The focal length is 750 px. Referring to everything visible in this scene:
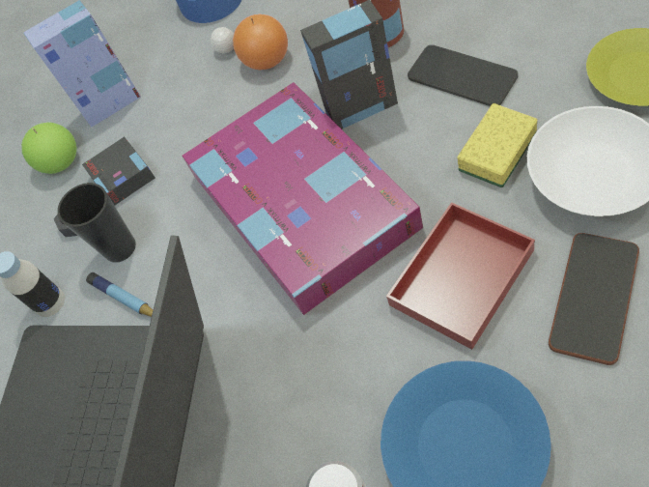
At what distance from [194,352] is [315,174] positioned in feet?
0.891

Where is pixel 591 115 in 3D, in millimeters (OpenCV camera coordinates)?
(346, -166, 952)

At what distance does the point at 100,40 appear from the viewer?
1.073m

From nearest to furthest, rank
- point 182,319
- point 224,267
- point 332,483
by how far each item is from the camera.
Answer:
point 332,483 → point 182,319 → point 224,267

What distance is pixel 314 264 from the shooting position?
89.8 centimetres

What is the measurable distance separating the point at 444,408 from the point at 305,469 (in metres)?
0.168

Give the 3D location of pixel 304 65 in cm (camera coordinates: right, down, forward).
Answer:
(-3.0, -27.3, 114.4)

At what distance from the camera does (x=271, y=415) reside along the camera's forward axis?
0.865 metres

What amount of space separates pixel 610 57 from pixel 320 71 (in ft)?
1.345

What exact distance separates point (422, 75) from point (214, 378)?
0.517 metres

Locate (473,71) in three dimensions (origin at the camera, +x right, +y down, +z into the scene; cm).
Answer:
(21.3, -24.5, 105.8)

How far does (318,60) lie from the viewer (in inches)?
37.23

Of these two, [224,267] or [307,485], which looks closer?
[307,485]

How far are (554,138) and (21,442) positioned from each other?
29.86 inches

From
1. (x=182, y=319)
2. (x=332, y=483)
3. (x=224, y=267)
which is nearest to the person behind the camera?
(x=332, y=483)

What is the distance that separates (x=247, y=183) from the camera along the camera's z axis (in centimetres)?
98.3

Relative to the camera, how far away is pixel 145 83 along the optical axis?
1.194 m

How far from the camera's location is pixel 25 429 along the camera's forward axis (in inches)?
35.76

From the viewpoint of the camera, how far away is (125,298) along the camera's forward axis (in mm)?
971

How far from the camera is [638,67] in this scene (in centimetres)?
100.8

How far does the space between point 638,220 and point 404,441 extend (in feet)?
1.289

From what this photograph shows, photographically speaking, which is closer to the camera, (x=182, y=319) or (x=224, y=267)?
(x=182, y=319)
